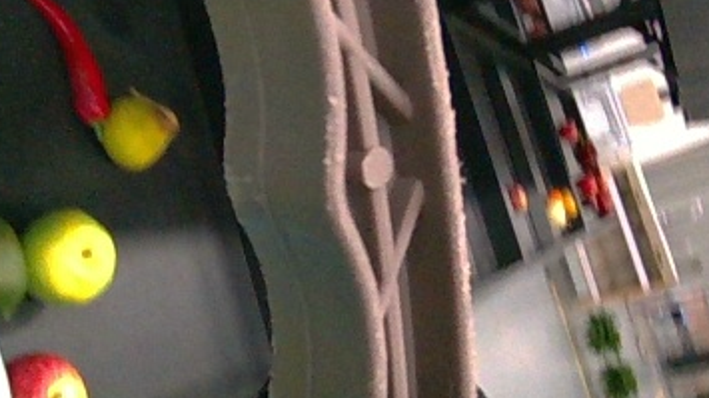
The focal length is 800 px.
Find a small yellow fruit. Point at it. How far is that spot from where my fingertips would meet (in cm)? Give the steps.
Where the fingertips would meet: pixel (358, 362), depth ~ 10.2 cm
Small yellow fruit: pixel (136, 135), depth ~ 79.9 cm
Ahead = object depth - fingertip depth = 79.9 - 10.2 = 69.7 cm
Right of the fingertips ~ -16.1 cm
Down from the fingertips ~ -8.1 cm
Total distance = sqrt(ahead**2 + right**2 + down**2) = sqrt(69.7**2 + (-16.1)**2 + (-8.1)**2) = 72.0 cm
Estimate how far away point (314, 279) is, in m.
0.064
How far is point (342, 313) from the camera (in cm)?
6.4
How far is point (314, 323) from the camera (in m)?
0.065
